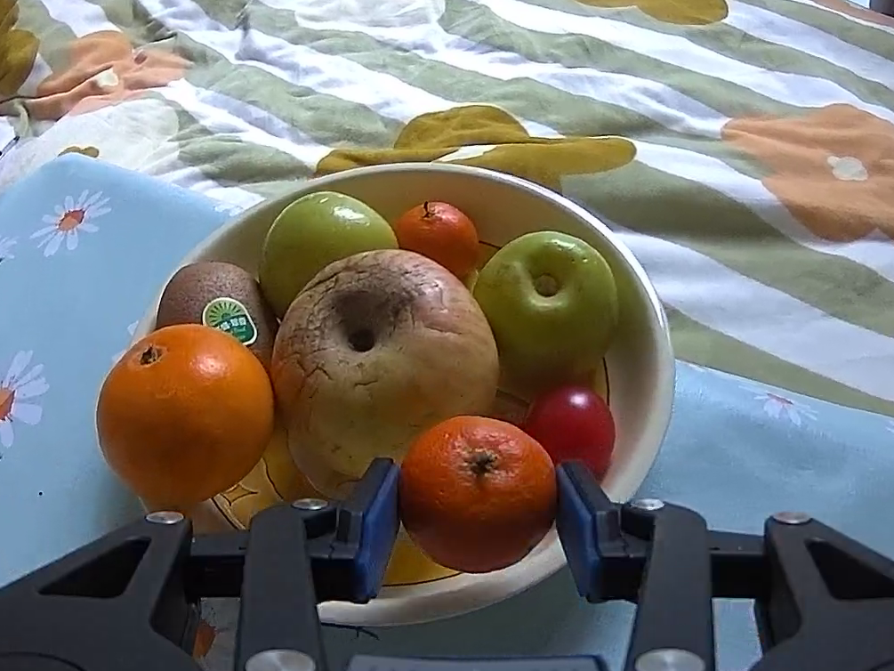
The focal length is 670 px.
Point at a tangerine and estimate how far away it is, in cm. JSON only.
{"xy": [477, 491], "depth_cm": 12.4}
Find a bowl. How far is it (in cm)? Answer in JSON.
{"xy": [650, 340], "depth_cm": 22.2}
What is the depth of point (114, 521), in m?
0.218
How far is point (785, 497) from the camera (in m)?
0.216
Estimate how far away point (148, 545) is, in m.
0.081
